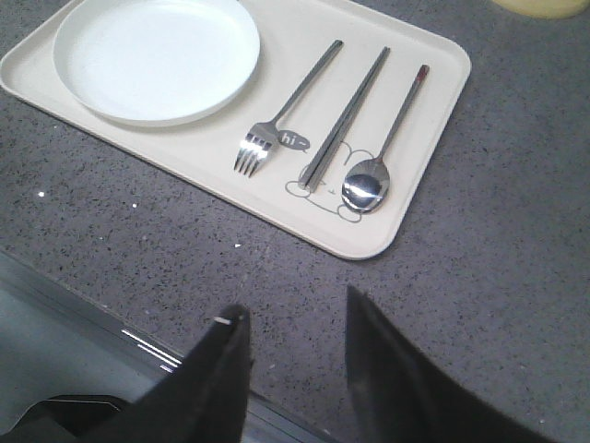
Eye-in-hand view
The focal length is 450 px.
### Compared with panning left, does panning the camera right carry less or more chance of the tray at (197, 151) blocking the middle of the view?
Less

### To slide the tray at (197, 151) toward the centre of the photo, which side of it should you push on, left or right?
Left

